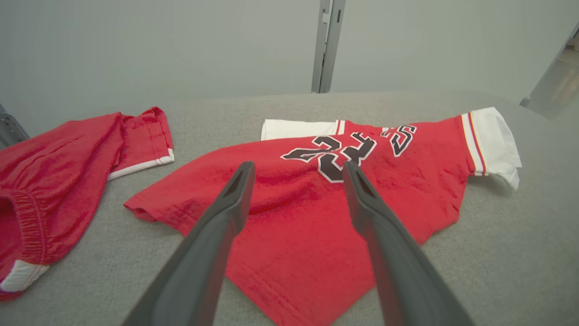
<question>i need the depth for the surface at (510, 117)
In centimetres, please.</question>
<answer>46.3 cm</answer>
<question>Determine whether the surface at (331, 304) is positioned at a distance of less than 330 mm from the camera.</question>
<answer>yes</answer>
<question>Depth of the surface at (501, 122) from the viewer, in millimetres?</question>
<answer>308 mm</answer>
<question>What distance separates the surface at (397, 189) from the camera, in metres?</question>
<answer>0.261 m</answer>
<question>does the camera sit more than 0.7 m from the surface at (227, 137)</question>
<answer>no</answer>
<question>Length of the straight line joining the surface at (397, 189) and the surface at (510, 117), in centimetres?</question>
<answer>43.1 cm</answer>
